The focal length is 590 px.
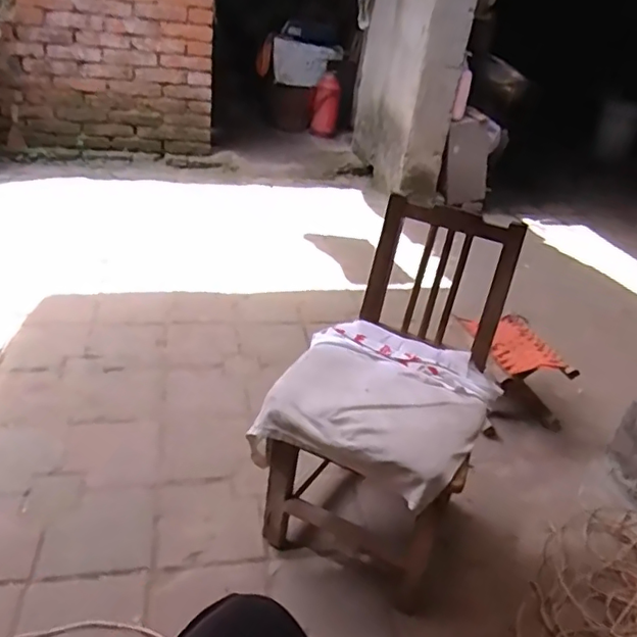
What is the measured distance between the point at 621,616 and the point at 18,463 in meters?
1.206

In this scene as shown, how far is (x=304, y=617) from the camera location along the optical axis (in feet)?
3.402

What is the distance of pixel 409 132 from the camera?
278.4cm

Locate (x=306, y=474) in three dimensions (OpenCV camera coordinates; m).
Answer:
(-0.023, 0.305, 1.152)

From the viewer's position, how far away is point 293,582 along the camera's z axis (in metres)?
1.073

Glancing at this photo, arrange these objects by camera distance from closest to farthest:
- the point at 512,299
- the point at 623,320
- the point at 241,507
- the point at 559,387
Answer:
the point at 241,507
the point at 559,387
the point at 623,320
the point at 512,299

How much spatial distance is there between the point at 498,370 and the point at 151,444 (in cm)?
84.8

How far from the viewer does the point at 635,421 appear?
4.403 ft

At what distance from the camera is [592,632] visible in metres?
1.060

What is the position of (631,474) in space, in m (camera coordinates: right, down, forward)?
(0.720, 0.358, 1.355)

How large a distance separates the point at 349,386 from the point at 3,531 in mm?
691

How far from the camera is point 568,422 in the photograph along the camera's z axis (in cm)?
177.1

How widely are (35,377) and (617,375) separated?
2.160m

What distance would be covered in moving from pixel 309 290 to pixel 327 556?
116.1 cm

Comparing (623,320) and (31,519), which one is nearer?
(31,519)

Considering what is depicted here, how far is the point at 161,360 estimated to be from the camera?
1.628 metres

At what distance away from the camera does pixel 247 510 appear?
1.182m

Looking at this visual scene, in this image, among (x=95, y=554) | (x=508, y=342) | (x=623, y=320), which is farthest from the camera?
(x=623, y=320)

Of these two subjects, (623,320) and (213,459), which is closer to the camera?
(213,459)

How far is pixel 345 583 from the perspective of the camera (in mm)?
1073

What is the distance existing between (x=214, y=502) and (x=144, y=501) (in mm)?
145

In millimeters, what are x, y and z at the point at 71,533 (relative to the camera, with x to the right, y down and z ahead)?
(-459, 400, 1096)

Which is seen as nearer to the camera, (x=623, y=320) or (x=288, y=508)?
(x=288, y=508)
